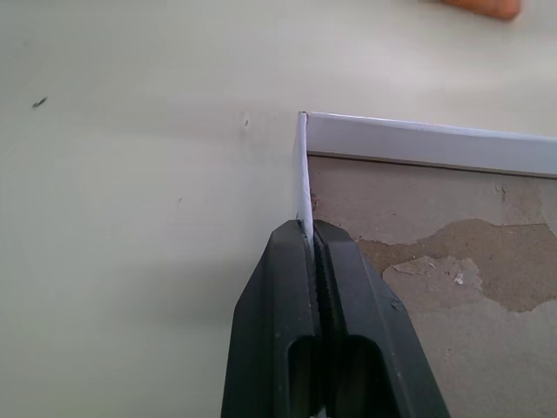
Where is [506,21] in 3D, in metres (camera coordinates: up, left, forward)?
(0.117, -0.146, 0.213)

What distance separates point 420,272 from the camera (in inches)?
4.27

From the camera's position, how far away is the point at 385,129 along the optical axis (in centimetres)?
11.0

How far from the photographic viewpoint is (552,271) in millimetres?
120

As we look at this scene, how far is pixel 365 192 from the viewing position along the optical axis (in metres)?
0.12

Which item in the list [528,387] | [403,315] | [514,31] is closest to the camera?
[403,315]

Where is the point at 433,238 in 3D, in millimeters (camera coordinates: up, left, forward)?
(-10, -54, 115)

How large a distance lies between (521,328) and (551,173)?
0.07m

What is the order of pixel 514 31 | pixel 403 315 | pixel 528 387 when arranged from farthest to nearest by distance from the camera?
pixel 514 31 → pixel 528 387 → pixel 403 315

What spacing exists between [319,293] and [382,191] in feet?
0.21

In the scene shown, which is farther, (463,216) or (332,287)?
(463,216)

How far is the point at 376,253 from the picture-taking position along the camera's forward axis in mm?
109

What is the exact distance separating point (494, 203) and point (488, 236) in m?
0.01

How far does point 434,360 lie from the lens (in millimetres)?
98

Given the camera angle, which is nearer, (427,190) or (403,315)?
(403,315)

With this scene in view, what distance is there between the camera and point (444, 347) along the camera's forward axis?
99 mm

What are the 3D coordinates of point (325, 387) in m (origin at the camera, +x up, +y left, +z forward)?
(-0.033, -0.010, 0.063)

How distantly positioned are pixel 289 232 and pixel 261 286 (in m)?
0.02

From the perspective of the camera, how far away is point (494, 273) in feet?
0.37

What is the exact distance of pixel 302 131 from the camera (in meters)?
0.11

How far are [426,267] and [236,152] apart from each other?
0.248 ft

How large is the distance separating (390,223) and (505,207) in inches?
1.97
